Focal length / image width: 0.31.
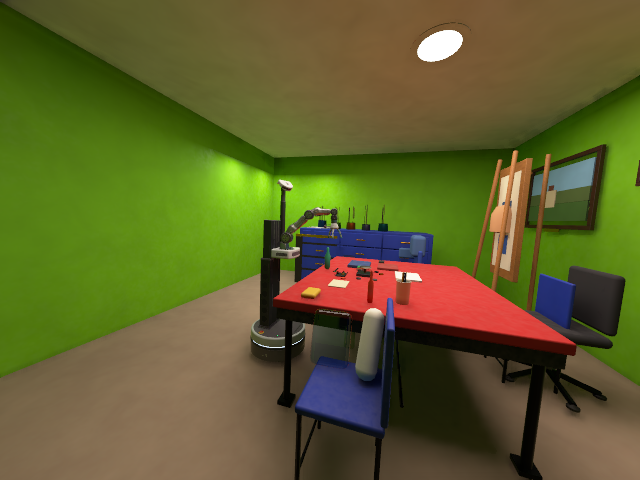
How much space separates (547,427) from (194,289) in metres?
3.887

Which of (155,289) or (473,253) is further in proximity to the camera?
(473,253)

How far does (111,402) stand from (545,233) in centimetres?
494.3

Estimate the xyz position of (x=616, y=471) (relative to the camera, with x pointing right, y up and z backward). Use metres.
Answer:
(1.587, -1.239, -1.217)

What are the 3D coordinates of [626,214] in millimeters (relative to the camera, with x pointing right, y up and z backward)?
(2825, 235, -2097)

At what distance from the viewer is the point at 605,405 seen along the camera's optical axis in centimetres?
167.6

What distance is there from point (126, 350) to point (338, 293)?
6.811 feet

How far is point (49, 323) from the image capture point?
193.3cm

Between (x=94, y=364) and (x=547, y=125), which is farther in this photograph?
(x=547, y=125)

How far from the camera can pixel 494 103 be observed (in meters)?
2.641

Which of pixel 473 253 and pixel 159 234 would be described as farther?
pixel 473 253

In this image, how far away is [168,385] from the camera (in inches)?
66.63

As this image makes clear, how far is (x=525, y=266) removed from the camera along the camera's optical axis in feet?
11.637

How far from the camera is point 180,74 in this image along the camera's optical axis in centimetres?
234.0

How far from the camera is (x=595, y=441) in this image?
4.547ft

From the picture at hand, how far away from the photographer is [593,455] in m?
1.299

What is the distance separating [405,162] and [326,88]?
271.7 cm

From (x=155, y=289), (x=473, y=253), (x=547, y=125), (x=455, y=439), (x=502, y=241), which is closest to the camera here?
(x=455, y=439)

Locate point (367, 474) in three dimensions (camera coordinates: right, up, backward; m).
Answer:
(0.241, -1.188, -1.153)

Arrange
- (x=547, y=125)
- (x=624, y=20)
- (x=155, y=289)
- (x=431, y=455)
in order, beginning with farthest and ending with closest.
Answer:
(x=547, y=125) → (x=155, y=289) → (x=624, y=20) → (x=431, y=455)

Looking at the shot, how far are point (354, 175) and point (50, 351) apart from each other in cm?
487.8

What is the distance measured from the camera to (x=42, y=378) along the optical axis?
5.609 ft

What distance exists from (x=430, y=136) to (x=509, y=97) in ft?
4.099
